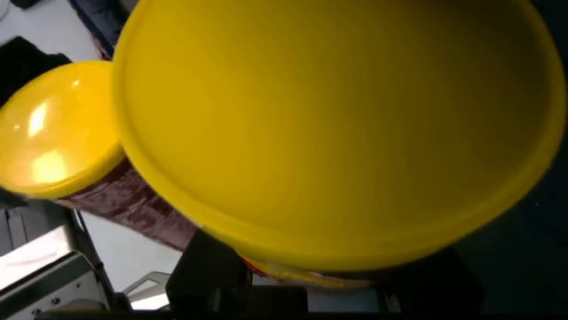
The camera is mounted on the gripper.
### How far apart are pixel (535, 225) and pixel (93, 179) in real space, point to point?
approximately 35.8 centimeters

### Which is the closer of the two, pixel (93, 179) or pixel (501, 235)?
pixel (93, 179)

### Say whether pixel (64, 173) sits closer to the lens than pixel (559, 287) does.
yes

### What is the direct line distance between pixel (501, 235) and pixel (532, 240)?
approximately 2.4 centimeters

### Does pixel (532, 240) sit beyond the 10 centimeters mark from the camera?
yes

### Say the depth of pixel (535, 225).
approximately 27.1 centimeters

